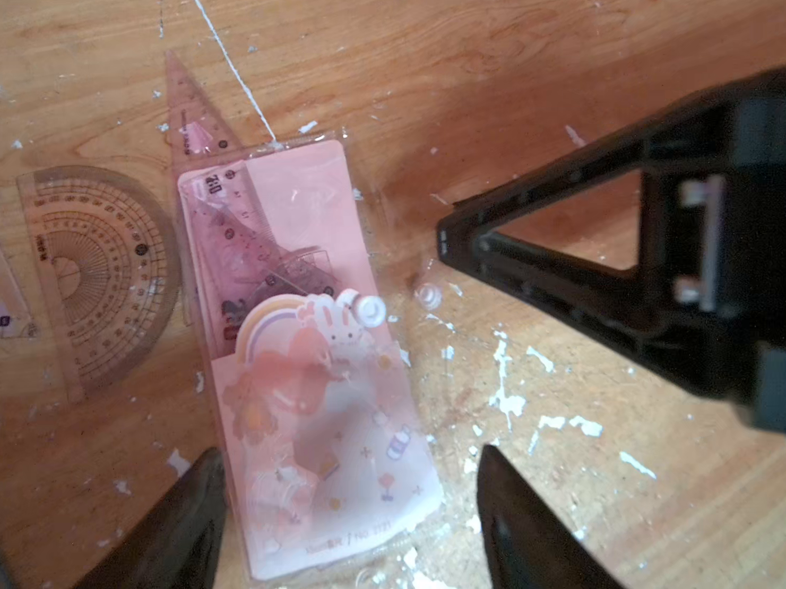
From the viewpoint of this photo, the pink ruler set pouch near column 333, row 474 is 142 mm away.
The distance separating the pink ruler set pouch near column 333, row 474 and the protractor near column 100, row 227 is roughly 144 mm.
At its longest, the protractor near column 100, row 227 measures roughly 91 mm.
